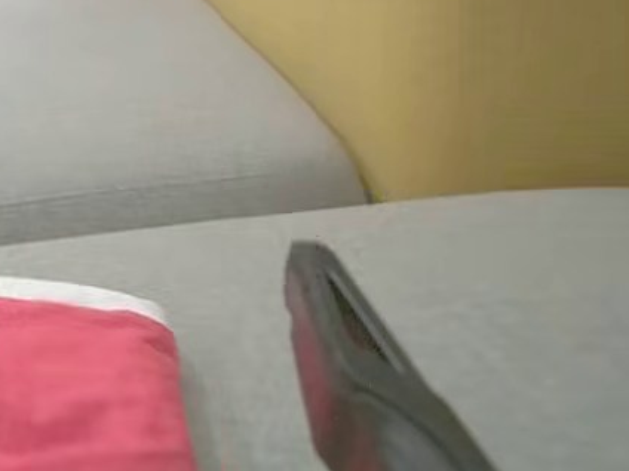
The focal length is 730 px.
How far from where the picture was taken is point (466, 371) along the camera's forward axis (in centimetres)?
30.6

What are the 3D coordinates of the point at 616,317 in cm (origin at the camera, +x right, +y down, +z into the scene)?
(12.3, 3.4, 34.9)

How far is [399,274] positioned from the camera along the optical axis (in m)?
0.37

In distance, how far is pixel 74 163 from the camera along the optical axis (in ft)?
1.83

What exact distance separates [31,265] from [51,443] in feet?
0.61

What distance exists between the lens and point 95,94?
25.73 inches

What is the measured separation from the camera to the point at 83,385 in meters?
0.23

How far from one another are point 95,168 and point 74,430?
0.38m

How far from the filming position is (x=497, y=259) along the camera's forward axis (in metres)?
0.39

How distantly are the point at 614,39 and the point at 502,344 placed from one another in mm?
316

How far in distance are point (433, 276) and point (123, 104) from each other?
14.71 inches

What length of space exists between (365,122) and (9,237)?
0.32 m

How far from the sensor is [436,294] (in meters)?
0.36

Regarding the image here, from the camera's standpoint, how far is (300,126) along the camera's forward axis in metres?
0.66

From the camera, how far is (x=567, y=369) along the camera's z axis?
31.2 centimetres

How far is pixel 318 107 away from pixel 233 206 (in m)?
0.22

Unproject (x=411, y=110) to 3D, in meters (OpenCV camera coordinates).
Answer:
(0.071, -0.097, 0.597)

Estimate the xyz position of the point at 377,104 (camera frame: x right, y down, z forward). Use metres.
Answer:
(0.049, -0.109, 0.635)
